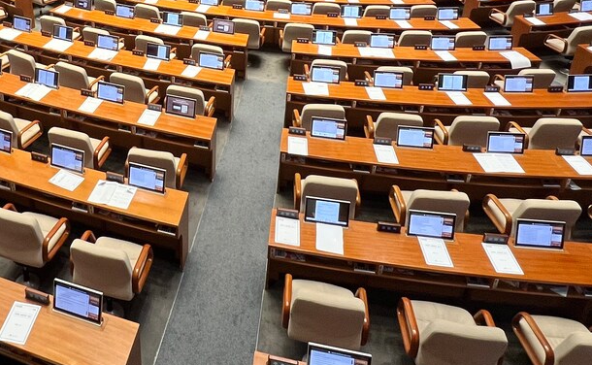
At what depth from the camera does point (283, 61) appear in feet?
33.6

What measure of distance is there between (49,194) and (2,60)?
334cm

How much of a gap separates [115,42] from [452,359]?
6.03 m

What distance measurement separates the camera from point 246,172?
727 cm

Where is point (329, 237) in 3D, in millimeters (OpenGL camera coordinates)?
(233, -433, -5227)

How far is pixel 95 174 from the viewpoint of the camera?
18.1 ft

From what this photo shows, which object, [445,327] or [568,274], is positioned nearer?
[445,327]

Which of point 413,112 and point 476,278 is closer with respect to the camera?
point 476,278

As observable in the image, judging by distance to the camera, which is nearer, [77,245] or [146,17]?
[77,245]

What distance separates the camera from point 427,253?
5.22 m

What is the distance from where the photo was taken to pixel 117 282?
473cm

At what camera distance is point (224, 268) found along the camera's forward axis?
19.1 feet

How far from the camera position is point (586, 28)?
10.3 m

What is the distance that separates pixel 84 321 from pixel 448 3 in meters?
11.5

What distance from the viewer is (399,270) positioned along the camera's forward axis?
5.32 meters

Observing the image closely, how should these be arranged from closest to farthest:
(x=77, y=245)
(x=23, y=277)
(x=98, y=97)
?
(x=77, y=245) < (x=23, y=277) < (x=98, y=97)

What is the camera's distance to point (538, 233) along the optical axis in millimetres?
5468

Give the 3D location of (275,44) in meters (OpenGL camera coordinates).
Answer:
(-0.40, 2.51, -10.52)

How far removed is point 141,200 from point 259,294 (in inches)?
54.1

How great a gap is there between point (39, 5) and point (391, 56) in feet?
23.1

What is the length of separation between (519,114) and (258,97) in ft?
11.4

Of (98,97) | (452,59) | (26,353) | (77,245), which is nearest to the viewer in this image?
(26,353)

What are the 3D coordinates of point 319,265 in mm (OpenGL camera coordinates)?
(151, -678, -5325)
